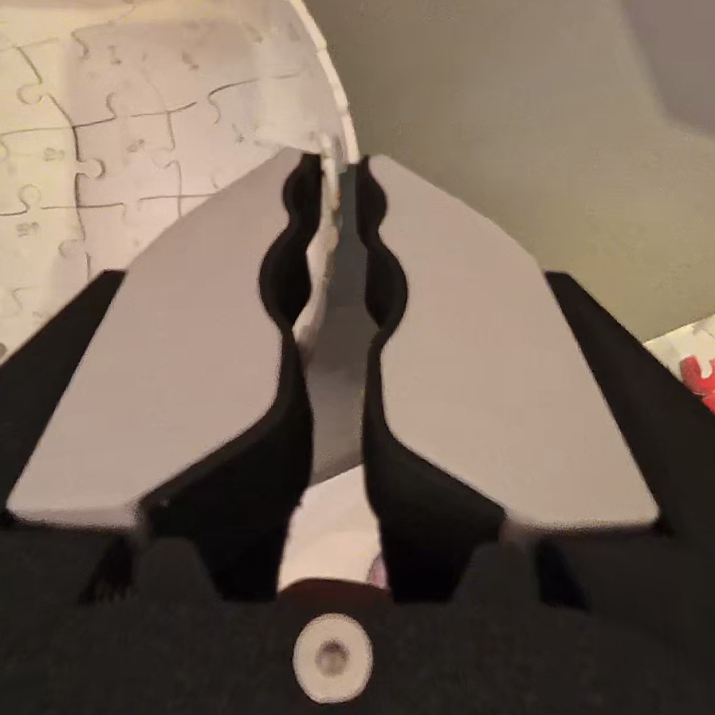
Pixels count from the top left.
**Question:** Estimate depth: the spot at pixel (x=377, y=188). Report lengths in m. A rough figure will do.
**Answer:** 0.11 m.

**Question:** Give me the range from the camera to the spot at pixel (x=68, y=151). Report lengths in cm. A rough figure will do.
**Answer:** 17 cm.

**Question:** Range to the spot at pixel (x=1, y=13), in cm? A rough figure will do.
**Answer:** 15 cm.

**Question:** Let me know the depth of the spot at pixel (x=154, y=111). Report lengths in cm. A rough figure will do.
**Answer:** 17 cm.

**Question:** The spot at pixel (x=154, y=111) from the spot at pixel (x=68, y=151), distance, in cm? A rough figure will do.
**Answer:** 3 cm.

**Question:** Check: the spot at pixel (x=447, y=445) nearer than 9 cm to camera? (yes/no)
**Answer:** Yes.

